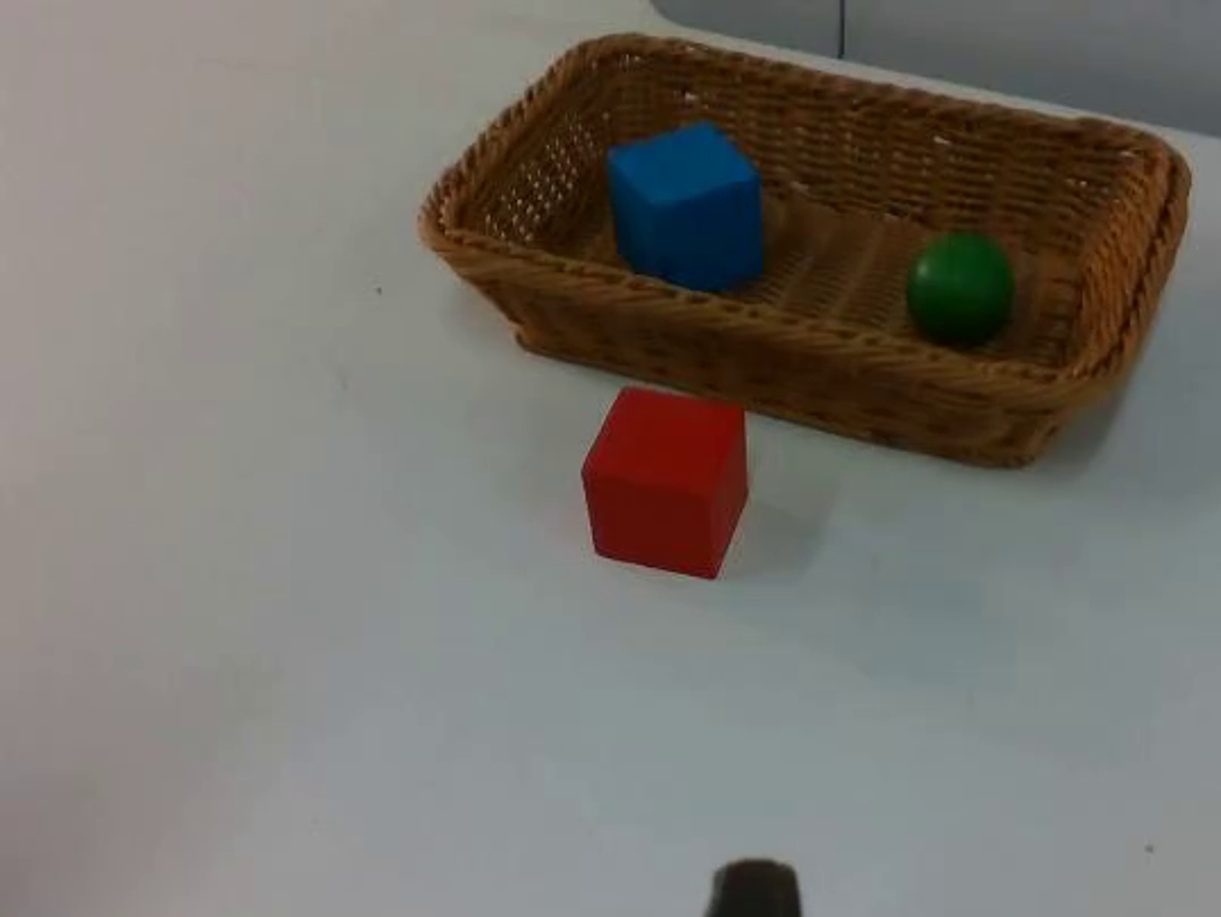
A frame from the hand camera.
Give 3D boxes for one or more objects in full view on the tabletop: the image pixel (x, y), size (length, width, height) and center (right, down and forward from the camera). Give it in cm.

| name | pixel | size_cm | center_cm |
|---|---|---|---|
| red cube | [666, 475] | [5.2, 4.5, 5.0] | [2.4, 1.3, 51.9] |

